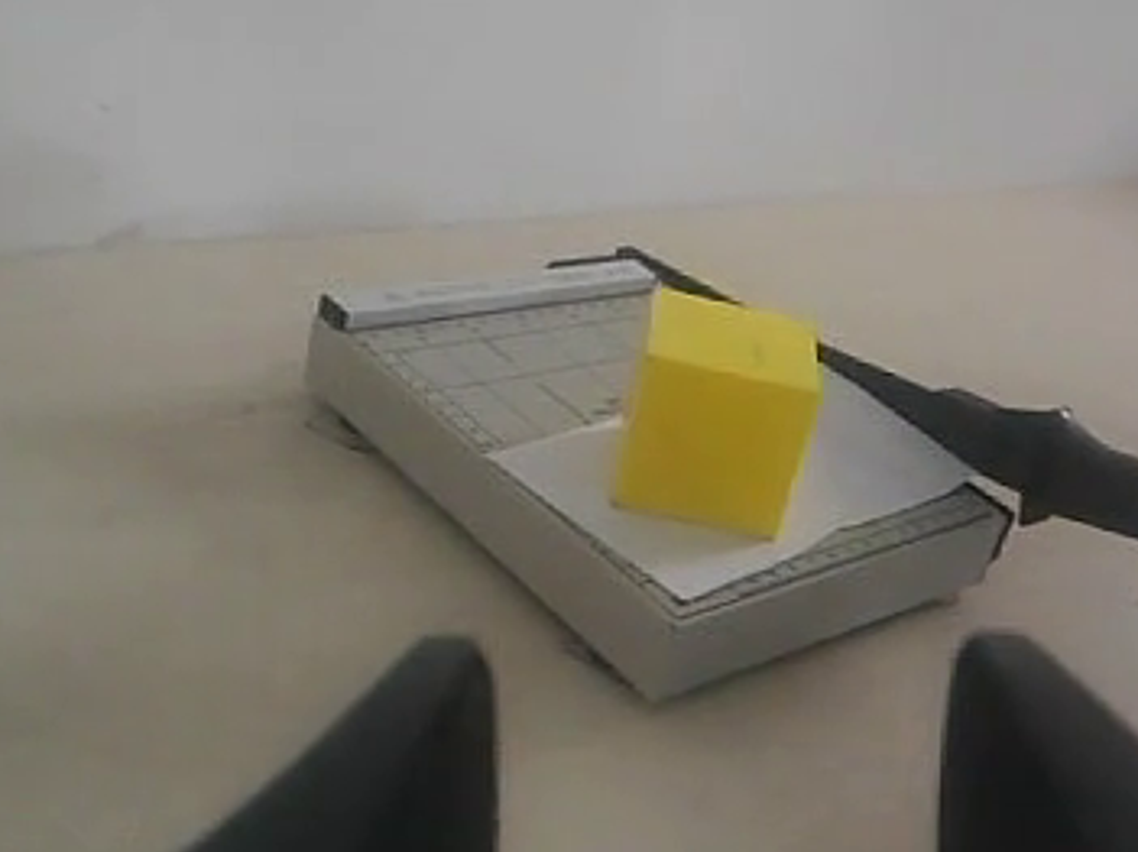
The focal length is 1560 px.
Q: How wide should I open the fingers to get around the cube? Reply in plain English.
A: Side to side, the width of the cube is about 6.4 centimeters.
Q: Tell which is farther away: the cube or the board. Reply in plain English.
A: Looking at the cube and the board, the one further back is the board.
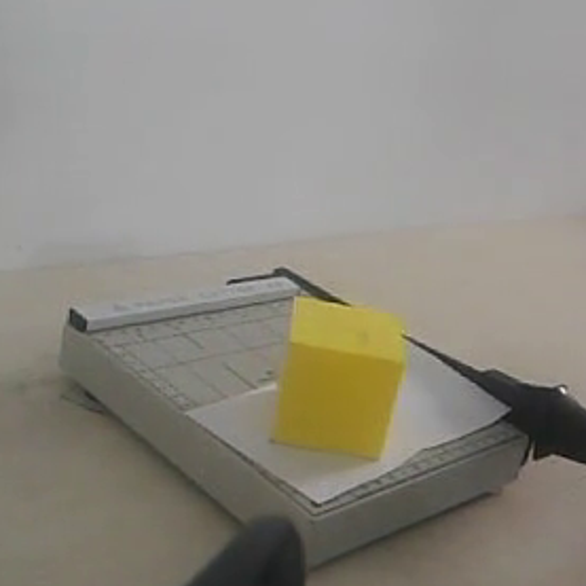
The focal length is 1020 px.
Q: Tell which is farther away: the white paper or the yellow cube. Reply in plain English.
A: Looking at the white paper and the yellow cube, the one further back is the white paper.
